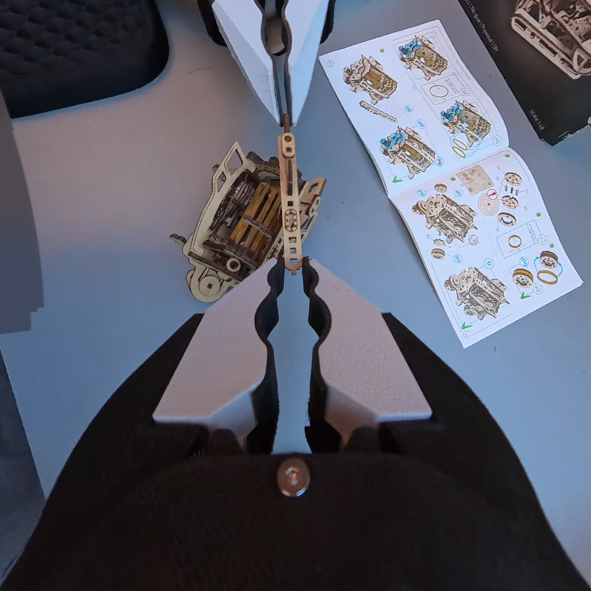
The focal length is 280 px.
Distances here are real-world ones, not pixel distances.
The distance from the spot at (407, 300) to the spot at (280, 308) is 11.3 cm.
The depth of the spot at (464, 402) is 6.8 cm.
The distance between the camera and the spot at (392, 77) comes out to 26.4 cm.
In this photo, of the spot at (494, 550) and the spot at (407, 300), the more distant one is the spot at (407, 300).
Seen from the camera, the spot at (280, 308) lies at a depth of 23.4 cm.
